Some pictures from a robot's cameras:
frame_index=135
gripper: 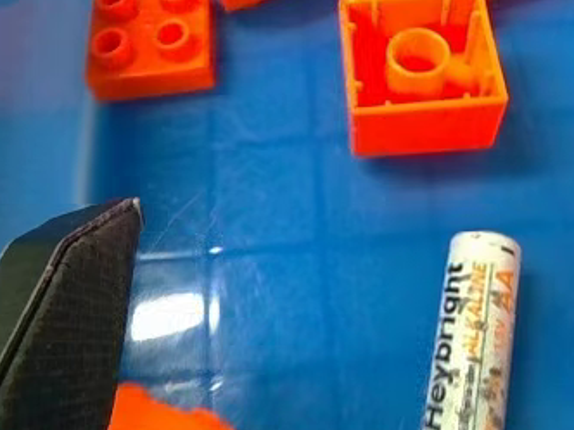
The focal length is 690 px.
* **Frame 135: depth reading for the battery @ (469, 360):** 12.5 cm.
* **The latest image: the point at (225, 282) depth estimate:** 14.9 cm.
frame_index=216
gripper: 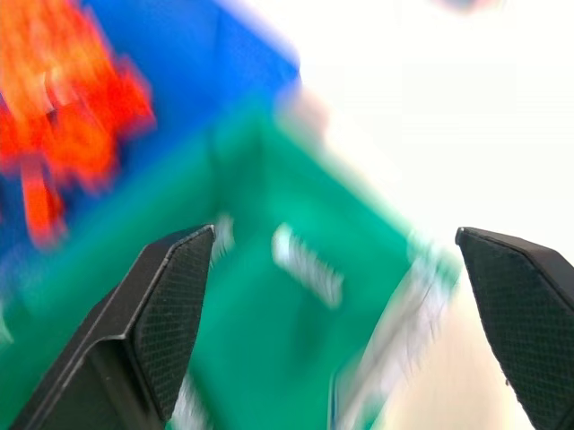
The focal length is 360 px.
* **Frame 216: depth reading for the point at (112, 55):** 23.6 cm.
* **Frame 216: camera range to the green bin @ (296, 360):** 18.2 cm.
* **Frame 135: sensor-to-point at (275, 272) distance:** 14.9 cm.
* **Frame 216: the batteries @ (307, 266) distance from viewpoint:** 20.0 cm.
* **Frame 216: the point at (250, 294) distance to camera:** 19.3 cm.
